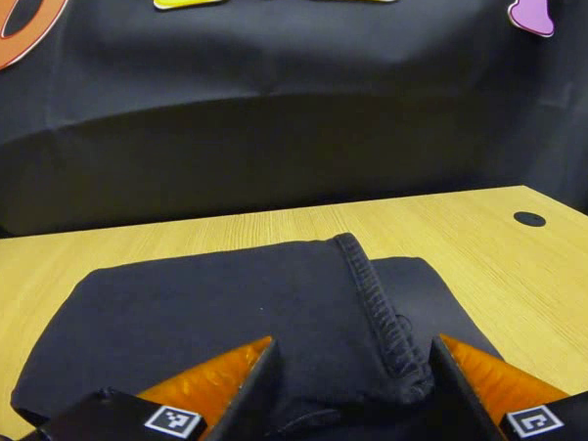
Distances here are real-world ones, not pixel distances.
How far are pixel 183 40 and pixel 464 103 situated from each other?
40.0cm

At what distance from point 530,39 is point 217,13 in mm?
513

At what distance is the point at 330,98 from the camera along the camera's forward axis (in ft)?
1.169

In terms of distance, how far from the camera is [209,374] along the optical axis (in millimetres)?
113

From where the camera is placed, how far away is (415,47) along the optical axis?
0.335 meters

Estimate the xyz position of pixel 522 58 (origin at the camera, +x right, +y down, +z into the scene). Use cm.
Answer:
(37.3, -32.9, 36.1)

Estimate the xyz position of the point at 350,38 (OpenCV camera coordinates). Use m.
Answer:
(0.056, -0.251, 0.317)

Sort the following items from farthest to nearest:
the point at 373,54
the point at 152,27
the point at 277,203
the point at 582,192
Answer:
the point at 582,192
the point at 277,203
the point at 373,54
the point at 152,27

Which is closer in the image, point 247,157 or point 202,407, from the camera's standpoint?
point 202,407

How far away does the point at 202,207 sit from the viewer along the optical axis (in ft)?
1.292

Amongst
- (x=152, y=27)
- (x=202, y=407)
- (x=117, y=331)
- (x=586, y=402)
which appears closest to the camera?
(x=586, y=402)

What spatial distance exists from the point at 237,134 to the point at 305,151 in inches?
3.56

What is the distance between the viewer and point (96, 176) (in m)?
0.330

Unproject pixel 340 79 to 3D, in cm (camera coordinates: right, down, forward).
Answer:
(5.0, -19.6, 34.6)

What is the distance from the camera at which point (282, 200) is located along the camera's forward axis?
0.417 meters

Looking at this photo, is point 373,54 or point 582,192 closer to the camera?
point 373,54

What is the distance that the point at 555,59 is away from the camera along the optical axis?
0.367m

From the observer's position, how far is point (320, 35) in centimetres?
31.0

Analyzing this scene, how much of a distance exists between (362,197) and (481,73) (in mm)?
296

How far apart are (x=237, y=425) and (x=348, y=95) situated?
0.385m

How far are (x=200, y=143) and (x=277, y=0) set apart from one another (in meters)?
0.212

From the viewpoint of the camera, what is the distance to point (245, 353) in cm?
13.6

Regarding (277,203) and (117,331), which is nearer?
(117,331)
